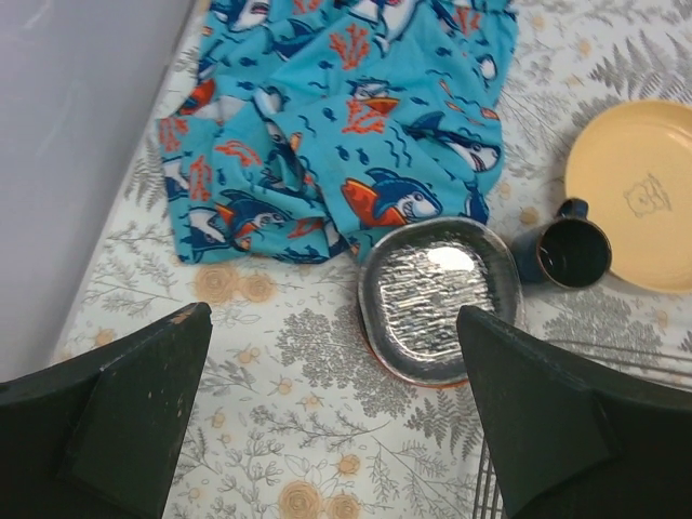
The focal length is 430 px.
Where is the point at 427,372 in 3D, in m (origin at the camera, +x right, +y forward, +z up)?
(0.080, 0.376, -0.097)

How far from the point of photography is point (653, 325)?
421mm

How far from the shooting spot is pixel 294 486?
0.39 m

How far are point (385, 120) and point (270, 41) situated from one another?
15.6 centimetres

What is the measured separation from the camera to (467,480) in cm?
39.3

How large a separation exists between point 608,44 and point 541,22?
79 millimetres

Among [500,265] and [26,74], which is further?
[500,265]

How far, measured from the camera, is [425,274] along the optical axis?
0.39m

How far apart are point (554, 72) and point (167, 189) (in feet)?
1.41

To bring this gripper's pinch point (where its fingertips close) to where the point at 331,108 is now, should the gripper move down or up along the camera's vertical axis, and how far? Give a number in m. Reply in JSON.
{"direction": "up", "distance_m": 0.153}

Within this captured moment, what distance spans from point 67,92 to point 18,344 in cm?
22.5

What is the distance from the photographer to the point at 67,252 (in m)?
0.40

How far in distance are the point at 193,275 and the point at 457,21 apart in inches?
15.01

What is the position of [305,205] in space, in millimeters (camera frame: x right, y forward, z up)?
(-27, 361, 49)

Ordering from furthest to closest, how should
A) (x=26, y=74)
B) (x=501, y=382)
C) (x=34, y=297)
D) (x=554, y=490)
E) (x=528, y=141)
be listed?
(x=528, y=141) > (x=34, y=297) > (x=26, y=74) > (x=501, y=382) > (x=554, y=490)

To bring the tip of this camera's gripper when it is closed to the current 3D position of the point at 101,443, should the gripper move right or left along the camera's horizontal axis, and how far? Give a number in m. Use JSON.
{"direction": "left", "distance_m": 0.045}

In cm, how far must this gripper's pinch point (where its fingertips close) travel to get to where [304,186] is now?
23.0

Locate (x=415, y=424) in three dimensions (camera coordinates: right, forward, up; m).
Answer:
(0.074, 0.400, -0.152)

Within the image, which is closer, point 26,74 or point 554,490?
point 554,490

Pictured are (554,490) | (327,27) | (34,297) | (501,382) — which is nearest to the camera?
(554,490)

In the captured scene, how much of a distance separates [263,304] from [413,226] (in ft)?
0.53

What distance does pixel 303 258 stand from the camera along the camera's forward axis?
39.6cm

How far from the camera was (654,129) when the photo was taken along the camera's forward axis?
442 millimetres

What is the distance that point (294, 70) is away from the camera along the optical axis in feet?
1.38

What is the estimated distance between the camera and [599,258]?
356mm

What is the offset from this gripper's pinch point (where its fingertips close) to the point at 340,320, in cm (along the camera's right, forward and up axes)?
(0.4, 26.3, -3.7)

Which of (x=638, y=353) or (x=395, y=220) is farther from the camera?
(x=638, y=353)
